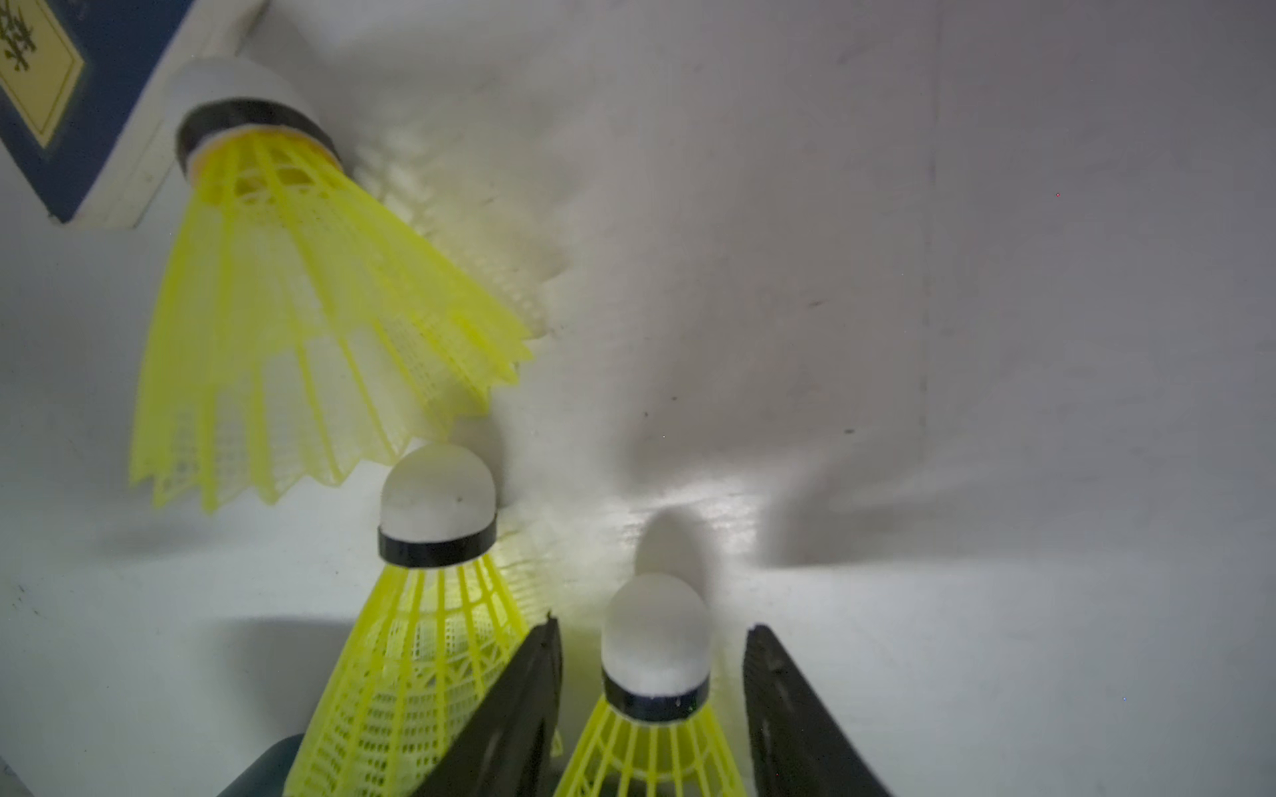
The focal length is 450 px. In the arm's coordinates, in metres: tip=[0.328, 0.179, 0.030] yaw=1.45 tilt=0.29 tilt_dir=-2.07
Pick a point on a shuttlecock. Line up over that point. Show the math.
Shuttlecock: at (653, 742)
Going straight down, the gripper lands at: (648, 632)
Error right in the image ≈ 0.004 m
Error up in the image ≈ -0.019 m
Image right, in the arm's axes = (cos(yaw), sin(yaw)) = (cos(1.45), sin(1.45)) = (0.121, 0.993)
Image up, in the arm's axes = (-sin(yaw), cos(yaw)) = (-0.993, 0.121)
Move = error right * image right + error up * image up = 0.004 * (0.121, 0.993) + (-0.019) * (-0.993, 0.121) = (0.019, 0.002) m
Target = tip + move = (0.328, 0.179) + (0.019, 0.002) = (0.347, 0.181) m
Length of the move = sqrt(0.019^2 + 0.002^2) = 0.019 m
Lined up before moving (within 0.02 m)? 0.019 < 0.02, so yes
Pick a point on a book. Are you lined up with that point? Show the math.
Book: at (108, 81)
Going straight down, the gripper lands at: (648, 632)
Error right in the image ≈ -0.132 m
Error up in the image ≈ 0.107 m
Image right, in the arm's axes = (cos(yaw), sin(yaw)) = (cos(1.45), sin(1.45)) = (0.121, 0.993)
Image up, in the arm's axes = (-sin(yaw), cos(yaw)) = (-0.993, 0.121)
Move = error right * image right + error up * image up = -0.132 * (0.121, 0.993) + 0.107 * (-0.993, 0.121) = (-0.122, -0.118) m
Target = tip + move = (0.328, 0.179) + (-0.122, -0.118) = (0.206, 0.061) m
Length of the move = sqrt((-0.122)^2 + (-0.118)^2) = 0.170 m
Lined up (within 0.02 m)? 0.170 >= 0.02, so no
